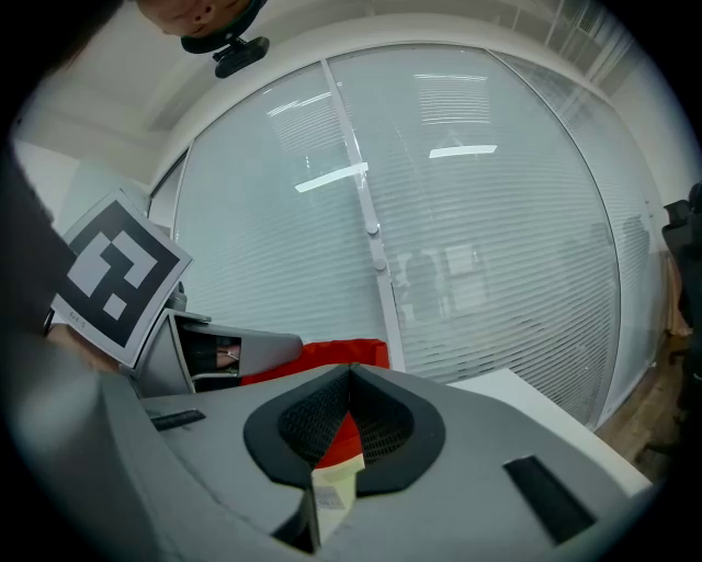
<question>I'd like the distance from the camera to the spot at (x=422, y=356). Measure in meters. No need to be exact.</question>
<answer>0.39</answer>
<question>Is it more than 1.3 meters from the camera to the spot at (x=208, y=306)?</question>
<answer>No.</answer>
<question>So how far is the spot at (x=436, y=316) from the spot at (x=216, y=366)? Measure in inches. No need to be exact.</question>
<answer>17</answer>
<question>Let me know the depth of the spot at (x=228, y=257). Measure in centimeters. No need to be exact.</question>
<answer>54</answer>
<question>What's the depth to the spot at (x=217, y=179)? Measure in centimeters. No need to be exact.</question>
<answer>58</answer>
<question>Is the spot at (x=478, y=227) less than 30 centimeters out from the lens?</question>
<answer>No.</answer>
